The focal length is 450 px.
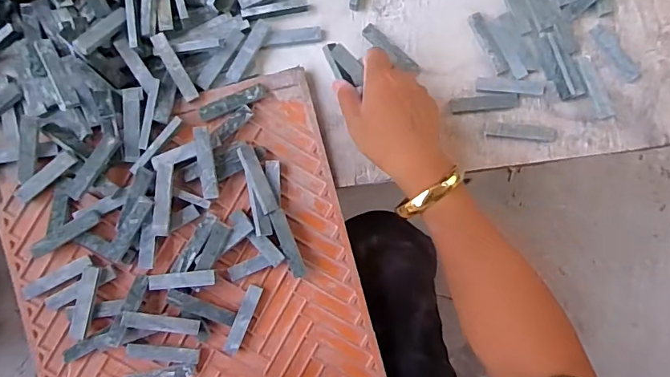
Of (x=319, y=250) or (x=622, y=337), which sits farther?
(x=622, y=337)

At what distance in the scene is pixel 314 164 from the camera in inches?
16.58

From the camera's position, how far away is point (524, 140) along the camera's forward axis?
1.362 feet

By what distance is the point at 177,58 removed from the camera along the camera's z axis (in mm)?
411

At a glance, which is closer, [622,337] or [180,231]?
[180,231]

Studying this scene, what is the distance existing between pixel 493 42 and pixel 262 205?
26.5cm

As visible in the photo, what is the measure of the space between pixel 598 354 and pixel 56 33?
0.974m

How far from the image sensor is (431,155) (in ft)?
1.135

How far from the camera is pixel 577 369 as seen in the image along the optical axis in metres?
0.322

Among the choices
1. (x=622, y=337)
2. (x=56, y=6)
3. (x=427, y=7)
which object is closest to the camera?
(x=56, y=6)

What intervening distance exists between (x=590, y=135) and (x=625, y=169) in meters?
0.549

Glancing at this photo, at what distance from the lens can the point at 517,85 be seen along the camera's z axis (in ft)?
1.370

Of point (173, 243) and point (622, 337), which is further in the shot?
point (622, 337)

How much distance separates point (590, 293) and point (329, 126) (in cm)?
69.7

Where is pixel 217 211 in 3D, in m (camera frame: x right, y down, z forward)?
(-0.107, 0.021, 0.414)

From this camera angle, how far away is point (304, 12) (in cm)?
43.8

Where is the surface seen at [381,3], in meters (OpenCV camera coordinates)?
(0.046, -0.180, 0.440)

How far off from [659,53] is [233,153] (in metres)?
0.415

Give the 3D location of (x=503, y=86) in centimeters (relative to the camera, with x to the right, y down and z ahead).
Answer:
(16.0, -9.7, 42.0)

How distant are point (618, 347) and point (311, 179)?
30.11 inches

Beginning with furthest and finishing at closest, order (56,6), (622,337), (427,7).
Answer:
(622,337)
(427,7)
(56,6)

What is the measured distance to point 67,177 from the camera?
0.396 m

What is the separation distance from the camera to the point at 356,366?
0.410m
